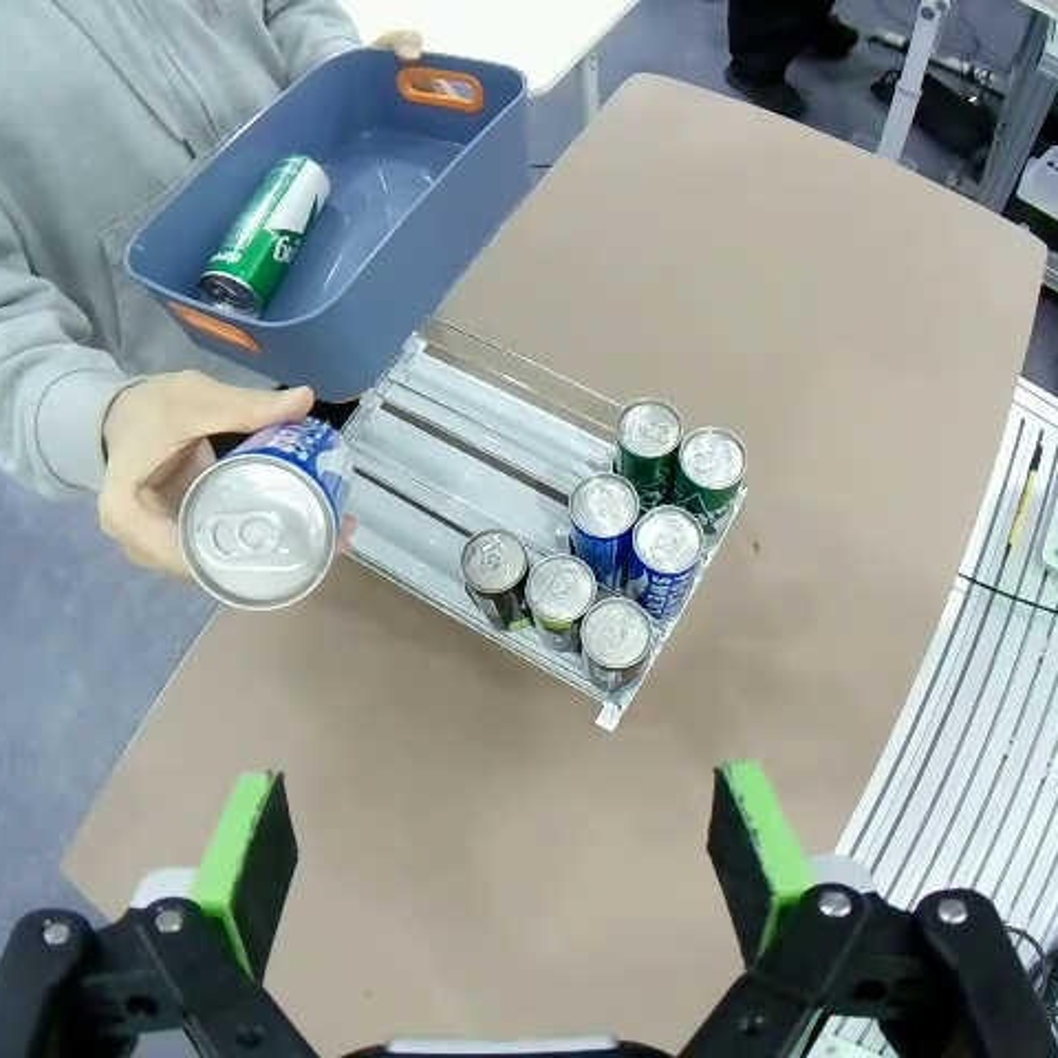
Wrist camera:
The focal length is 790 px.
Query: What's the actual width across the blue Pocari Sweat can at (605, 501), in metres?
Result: 0.043 m
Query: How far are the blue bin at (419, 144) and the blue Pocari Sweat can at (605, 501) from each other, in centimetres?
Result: 34.1 cm
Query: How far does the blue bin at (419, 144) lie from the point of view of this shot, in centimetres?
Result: 61.5 cm
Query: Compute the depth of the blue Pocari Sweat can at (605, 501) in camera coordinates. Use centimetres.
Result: 57.6 cm
